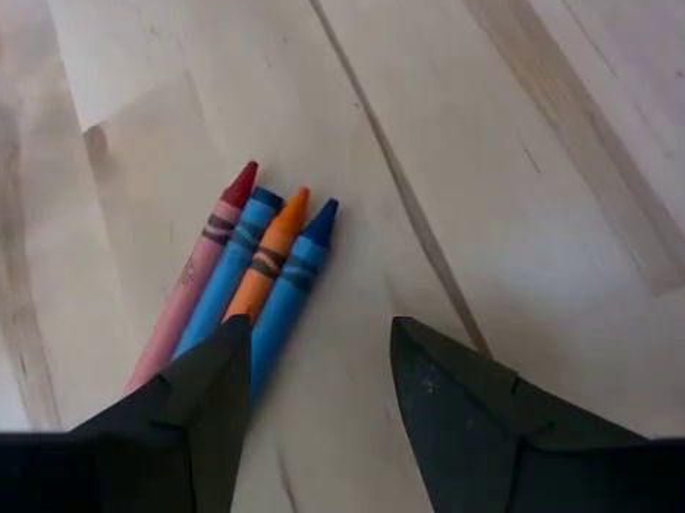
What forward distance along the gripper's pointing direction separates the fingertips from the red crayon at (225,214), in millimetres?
25 mm.
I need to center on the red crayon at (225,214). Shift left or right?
Left.
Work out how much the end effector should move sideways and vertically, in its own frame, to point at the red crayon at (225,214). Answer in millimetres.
25 mm to the left; 22 mm up.
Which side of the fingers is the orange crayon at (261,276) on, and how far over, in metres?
0.015 m to the left.
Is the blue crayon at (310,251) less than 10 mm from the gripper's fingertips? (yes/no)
No.
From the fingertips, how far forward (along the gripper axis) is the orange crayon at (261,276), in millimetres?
14 mm.
